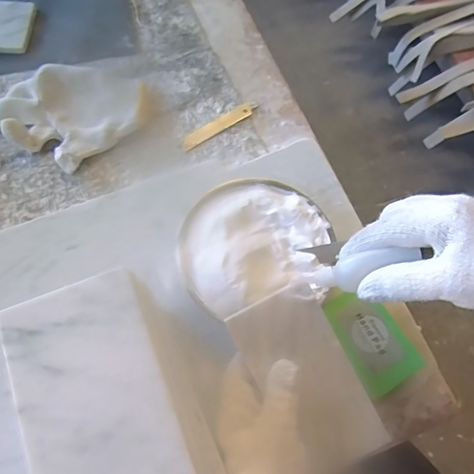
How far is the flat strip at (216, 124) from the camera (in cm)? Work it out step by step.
Endpoints: (183, 145), (256, 103)
Physical size ≈ 9.9 cm
Apparent size = √((256 - 183)² + (145 - 103)²) = 84 px
Focal length ≈ 430 px
Depth = focal length · physical size / apparent size = 430 · 9.9 / 84 = 50.7 cm
